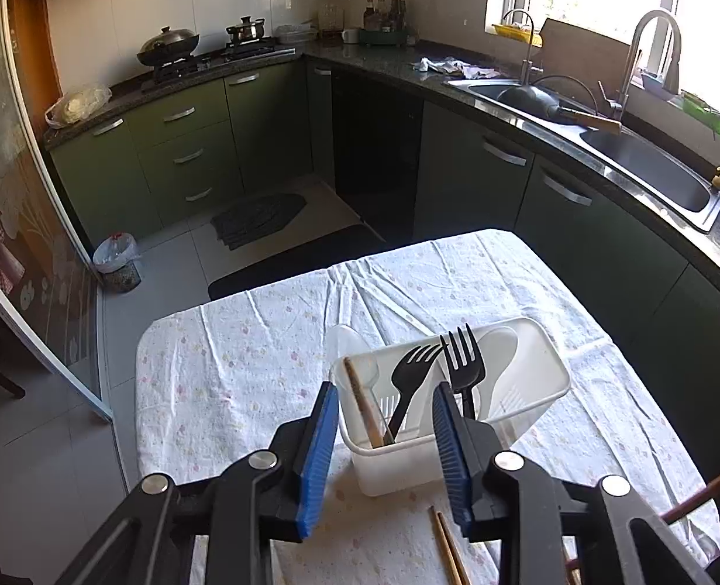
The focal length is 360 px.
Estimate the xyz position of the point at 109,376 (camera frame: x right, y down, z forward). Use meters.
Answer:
(-1.009, 0.321, 1.159)

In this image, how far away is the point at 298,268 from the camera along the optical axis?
151.8 centimetres

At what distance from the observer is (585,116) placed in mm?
714

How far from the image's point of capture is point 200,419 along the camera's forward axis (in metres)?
0.34

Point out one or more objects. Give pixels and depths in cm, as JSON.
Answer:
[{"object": "worktop", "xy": [247, 355], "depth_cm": 39.8}]

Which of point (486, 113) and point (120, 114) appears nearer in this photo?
point (486, 113)

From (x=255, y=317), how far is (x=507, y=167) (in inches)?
26.29

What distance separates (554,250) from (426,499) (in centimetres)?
66.4

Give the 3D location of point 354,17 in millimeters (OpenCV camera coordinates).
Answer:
(-60, -1566, 1611)

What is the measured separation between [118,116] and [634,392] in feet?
5.99

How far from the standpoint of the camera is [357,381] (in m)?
0.21

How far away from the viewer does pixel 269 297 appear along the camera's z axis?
18.08 inches

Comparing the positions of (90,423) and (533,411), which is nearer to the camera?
(533,411)

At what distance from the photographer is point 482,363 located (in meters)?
0.23

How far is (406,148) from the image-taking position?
1.10 meters

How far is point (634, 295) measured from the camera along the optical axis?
0.58 m

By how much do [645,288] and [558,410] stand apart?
1.402 feet

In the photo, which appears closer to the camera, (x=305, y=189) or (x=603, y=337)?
(x=603, y=337)
